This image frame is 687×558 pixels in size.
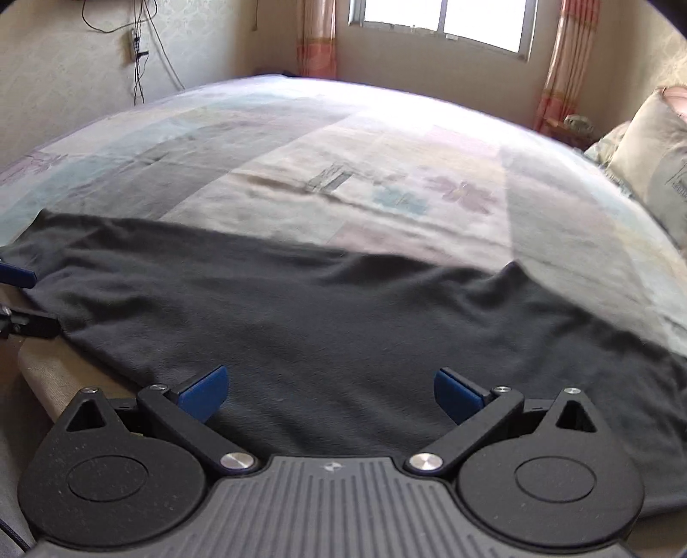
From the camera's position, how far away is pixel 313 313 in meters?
0.202

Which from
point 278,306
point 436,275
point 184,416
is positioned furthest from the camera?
point 436,275

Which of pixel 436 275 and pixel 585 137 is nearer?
pixel 436 275

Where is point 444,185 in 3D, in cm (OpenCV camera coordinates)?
(15.5, -15.4, 40.9)

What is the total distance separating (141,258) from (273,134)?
379 mm

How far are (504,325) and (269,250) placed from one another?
187mm

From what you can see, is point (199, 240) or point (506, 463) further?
point (199, 240)

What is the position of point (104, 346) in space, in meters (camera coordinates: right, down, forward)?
(-0.149, 0.033, 0.168)

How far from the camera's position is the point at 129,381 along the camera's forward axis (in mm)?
162

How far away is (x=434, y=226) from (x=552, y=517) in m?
0.316

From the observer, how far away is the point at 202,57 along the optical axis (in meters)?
1.600

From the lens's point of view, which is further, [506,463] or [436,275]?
[436,275]

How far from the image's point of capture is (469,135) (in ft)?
2.208

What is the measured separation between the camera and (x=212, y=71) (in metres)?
1.756

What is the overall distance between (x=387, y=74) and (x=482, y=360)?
8.446 ft

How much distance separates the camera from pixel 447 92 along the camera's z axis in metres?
1.953

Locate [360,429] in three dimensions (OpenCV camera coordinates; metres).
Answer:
(0.014, 0.067, 0.151)

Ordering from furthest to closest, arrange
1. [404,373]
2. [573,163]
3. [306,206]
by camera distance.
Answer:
1. [573,163]
2. [306,206]
3. [404,373]

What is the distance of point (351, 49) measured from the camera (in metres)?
2.001

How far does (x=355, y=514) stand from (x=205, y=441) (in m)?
0.038

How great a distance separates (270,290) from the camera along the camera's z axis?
212 mm

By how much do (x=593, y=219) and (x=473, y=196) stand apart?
266 millimetres

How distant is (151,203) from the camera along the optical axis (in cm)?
31.2
